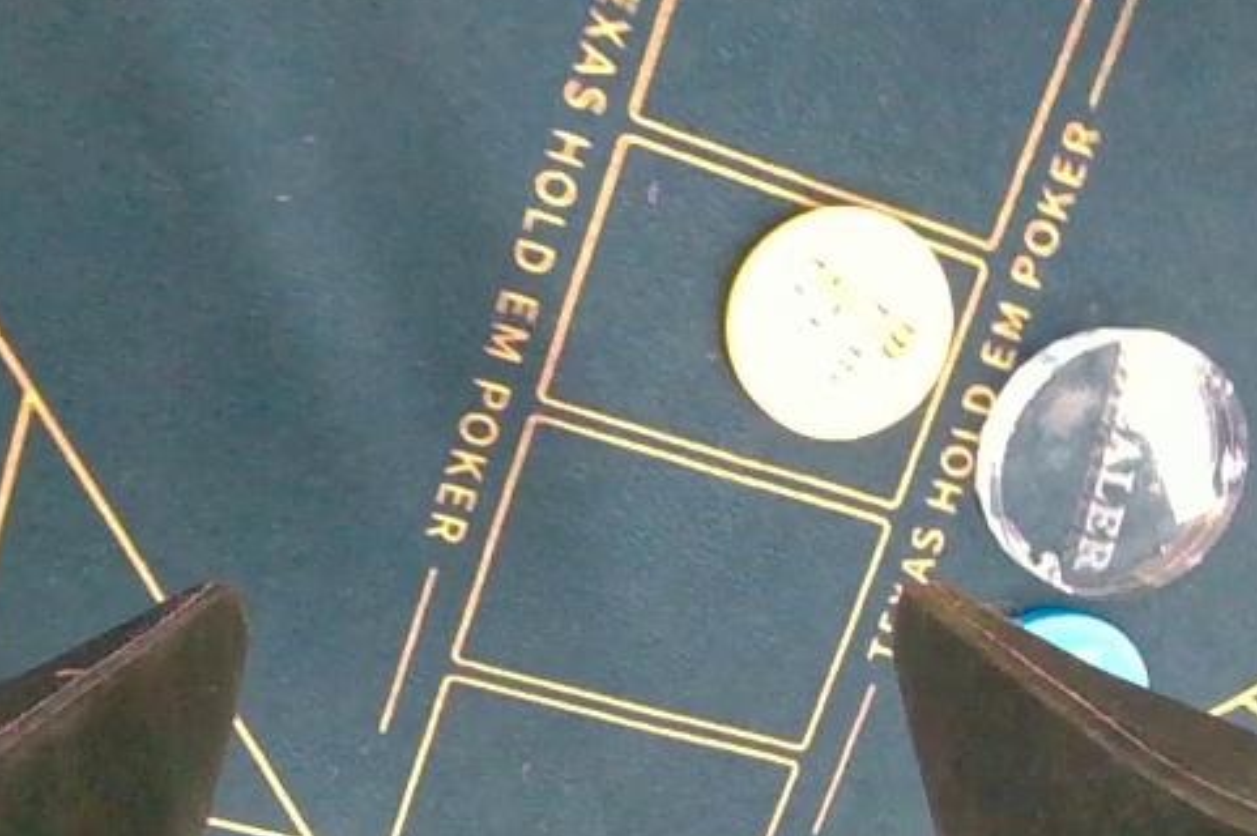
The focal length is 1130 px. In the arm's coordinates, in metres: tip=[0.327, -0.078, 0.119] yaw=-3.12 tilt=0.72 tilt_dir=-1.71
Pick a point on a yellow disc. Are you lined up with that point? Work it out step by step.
Yellow disc: pixel (842, 304)
Going straight down, the gripper lands at: (517, 465)
Error right in the picture ≈ 0.073 m
Error up in the picture ≈ 0.035 m
Picture right, in the arm's axes = (cos(yaw), sin(yaw)) = (cos(-3.12), sin(-3.12)) = (-1.000, -0.022)
Picture up, in the arm's axes = (-sin(yaw), cos(yaw)) = (0.022, -1.000)
Move = error right × picture right + error up × picture up = 0.073 × (-1.000, -0.022) + 0.035 × (0.022, -1.000) = (-0.072, -0.037) m
Target = tip + move = (0.327, -0.078) + (-0.072, -0.037) = (0.255, -0.115) m
Length of the move = √((-0.072)² + (-0.037)²) = 0.081 m
Lined up (within 0.02 m)? 0.081 ≥ 0.02, so no
